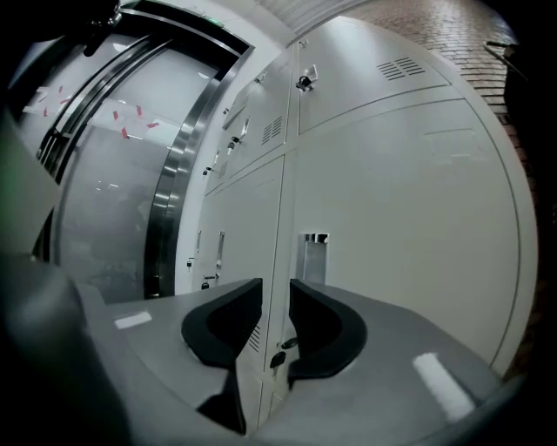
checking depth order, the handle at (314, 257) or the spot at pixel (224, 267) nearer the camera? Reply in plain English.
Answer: The nearer to the camera, of the handle at (314, 257) and the spot at pixel (224, 267), is the handle at (314, 257).
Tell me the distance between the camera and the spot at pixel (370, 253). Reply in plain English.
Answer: Looking through the camera, the spot at pixel (370, 253) is about 11.9 centimetres away.
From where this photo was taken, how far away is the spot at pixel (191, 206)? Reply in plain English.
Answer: The distance between the camera and the spot at pixel (191, 206) comes out to 61.0 centimetres.
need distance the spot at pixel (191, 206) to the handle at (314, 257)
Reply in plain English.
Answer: The estimated distance from the handle at (314, 257) to the spot at pixel (191, 206) is 67.7 centimetres.
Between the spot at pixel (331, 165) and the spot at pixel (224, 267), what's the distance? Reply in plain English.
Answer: The distance of the spot at pixel (331, 165) from the spot at pixel (224, 267) is about 34.3 centimetres.
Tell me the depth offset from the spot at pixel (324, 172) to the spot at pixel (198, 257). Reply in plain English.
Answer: Relative to the spot at pixel (324, 172), the spot at pixel (198, 257) is further back by 33.7 centimetres.
